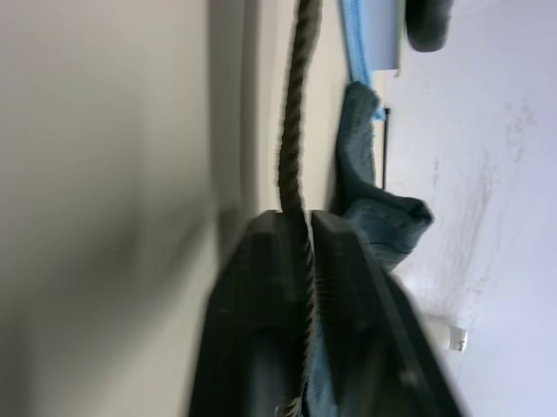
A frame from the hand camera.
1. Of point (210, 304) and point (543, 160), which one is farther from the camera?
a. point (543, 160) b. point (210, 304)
a.
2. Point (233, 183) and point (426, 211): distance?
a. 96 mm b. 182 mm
b.
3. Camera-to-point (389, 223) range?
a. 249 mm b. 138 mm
a.
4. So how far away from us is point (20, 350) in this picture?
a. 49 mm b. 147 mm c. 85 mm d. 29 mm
a.
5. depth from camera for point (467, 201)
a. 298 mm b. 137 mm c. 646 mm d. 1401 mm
c.
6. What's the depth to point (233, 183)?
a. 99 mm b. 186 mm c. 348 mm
a.
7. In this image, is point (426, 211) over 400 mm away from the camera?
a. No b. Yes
a.
